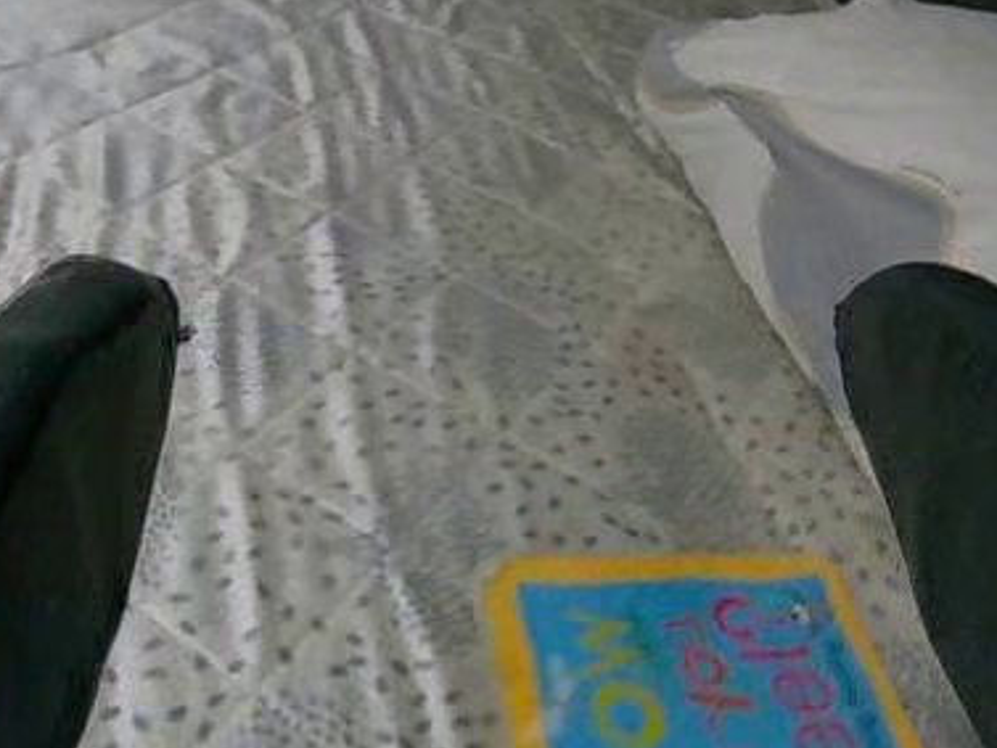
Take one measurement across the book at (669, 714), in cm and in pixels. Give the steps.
Actual size ≈ 18.6 cm
Edges: (506, 714), (903, 714)
Size in pixels = 903 - 506 = 397 px
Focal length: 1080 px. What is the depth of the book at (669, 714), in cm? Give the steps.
Depth = focal length · actual size / size in pixels = 1080 · 18.6 / 397 = 50.6 cm
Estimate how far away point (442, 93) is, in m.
0.891
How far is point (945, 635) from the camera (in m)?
0.089
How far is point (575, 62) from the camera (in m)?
0.965
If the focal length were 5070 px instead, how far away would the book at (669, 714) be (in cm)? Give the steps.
Depth = focal length · actual size / size in pixels = 5070 · 18.6 / 397 = 237.5 cm
